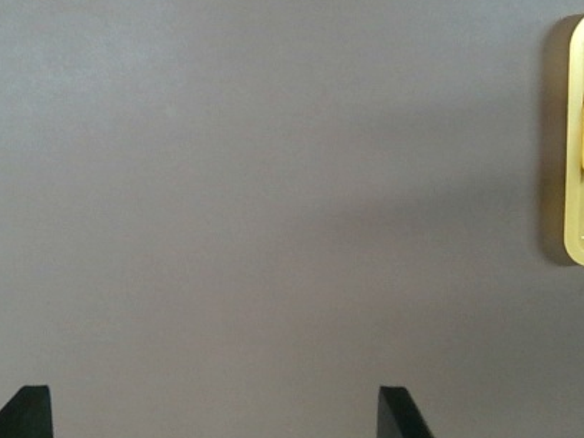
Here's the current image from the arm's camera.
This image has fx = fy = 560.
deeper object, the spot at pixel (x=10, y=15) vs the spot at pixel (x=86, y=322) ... the spot at pixel (x=86, y=322)
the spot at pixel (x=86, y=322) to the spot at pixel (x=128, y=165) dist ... 0.187 m
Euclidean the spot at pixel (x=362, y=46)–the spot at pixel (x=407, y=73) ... 0.052 m
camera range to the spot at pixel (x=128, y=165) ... 0.569 m
